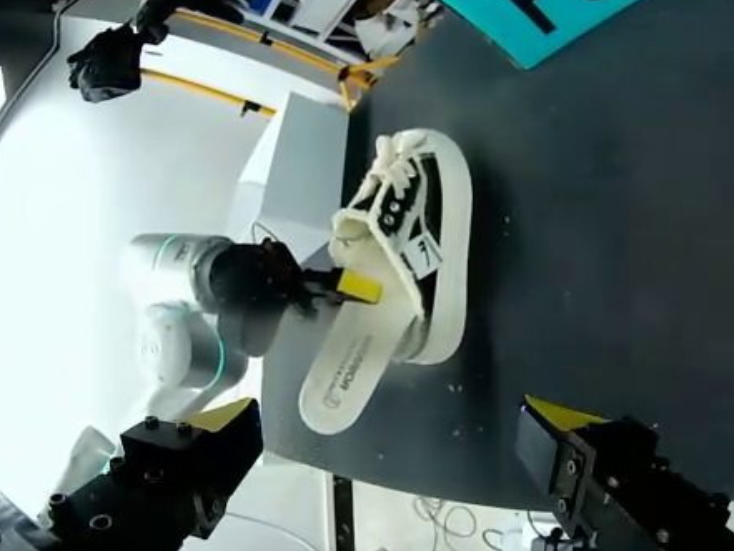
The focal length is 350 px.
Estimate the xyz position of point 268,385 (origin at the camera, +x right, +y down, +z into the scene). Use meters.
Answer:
(-0.228, 0.250, 0.761)

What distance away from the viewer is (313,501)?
62.56 inches

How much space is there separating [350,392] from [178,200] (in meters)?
1.73

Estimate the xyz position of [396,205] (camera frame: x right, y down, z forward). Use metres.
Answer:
(0.027, -0.064, 0.317)

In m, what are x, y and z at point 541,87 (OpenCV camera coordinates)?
(0.170, -0.190, 0.283)

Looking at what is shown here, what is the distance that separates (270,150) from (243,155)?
126.0cm

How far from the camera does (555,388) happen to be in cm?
22.2

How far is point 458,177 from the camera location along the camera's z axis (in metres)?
0.34

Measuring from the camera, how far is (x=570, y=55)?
254mm

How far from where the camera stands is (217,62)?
5.931 ft

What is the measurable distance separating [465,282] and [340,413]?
0.17 meters

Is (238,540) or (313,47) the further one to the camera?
(313,47)

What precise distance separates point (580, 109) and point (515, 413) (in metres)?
0.27

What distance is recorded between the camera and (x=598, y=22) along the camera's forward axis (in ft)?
0.72

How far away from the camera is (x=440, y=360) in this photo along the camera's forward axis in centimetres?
32.1

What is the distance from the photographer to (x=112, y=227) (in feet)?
4.63

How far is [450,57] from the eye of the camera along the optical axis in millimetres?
430

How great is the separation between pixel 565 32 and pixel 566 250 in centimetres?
22.6

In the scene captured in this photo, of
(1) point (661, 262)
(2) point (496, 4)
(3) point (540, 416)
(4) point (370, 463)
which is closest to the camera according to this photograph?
(3) point (540, 416)

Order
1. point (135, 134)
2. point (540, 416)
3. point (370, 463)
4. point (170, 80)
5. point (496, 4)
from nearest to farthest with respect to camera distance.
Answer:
point (540, 416) < point (496, 4) < point (370, 463) < point (170, 80) < point (135, 134)

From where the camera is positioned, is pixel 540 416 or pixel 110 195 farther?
pixel 110 195

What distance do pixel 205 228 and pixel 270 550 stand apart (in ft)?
5.66

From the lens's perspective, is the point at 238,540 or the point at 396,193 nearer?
the point at 396,193
